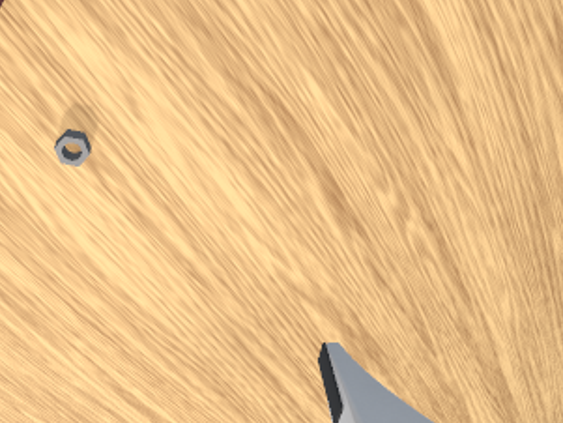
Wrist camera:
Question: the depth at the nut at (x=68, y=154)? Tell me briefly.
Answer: 23.2 cm.

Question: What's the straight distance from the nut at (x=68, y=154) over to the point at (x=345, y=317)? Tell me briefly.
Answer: Approximately 16.7 cm.

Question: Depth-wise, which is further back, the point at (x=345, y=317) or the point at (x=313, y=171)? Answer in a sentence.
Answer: That's the point at (x=345, y=317).

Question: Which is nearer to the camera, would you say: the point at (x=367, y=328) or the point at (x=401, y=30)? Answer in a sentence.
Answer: It looks like the point at (x=401, y=30) is nearer.

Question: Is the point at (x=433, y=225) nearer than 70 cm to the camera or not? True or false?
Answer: true

